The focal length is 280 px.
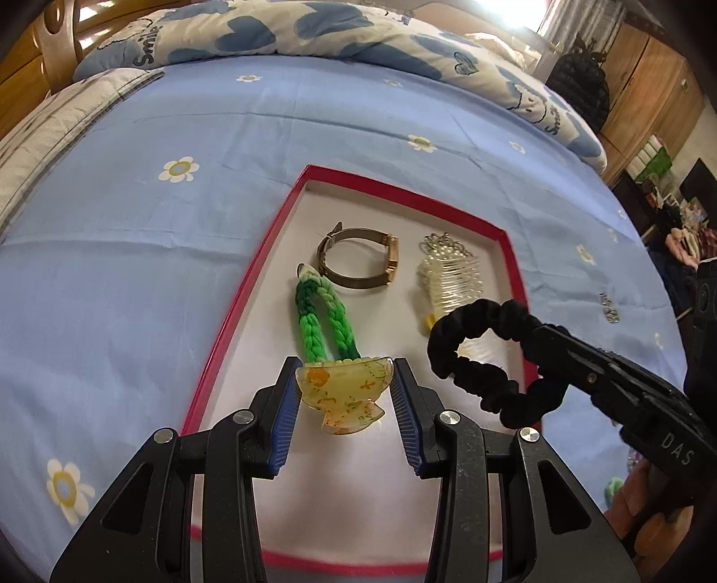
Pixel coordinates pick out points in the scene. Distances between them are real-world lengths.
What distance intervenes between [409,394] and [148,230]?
231 mm

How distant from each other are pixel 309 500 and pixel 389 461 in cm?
5.2

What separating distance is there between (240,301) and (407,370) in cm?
10.2

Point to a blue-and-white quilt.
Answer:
[313,32]

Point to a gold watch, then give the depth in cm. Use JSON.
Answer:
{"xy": [358, 260], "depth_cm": 21.8}

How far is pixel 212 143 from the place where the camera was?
10.27 inches

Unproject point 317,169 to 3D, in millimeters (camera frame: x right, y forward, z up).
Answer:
(-26, 238, 117)

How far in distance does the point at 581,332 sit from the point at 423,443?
310 mm

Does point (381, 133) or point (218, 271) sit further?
point (381, 133)

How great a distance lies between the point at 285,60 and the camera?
47.4cm

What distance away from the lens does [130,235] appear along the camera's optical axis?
0.592 feet

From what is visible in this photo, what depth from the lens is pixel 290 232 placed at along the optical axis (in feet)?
0.713

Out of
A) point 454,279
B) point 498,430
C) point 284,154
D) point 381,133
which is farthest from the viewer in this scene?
point 381,133

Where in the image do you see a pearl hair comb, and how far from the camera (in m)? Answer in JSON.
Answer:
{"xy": [448, 268], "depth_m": 0.222}

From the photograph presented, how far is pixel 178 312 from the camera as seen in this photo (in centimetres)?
16.1

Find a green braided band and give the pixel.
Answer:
(321,314)

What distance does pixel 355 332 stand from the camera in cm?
18.3

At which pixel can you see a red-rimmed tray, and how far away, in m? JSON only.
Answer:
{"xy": [251, 287], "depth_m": 0.168}

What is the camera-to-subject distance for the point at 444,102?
0.505m

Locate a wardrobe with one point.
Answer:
(649,90)

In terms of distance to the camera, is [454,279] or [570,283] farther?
[570,283]

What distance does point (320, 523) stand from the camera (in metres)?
0.114

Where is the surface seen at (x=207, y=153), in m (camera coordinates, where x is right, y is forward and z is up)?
(-0.154, 0.250, 0.157)
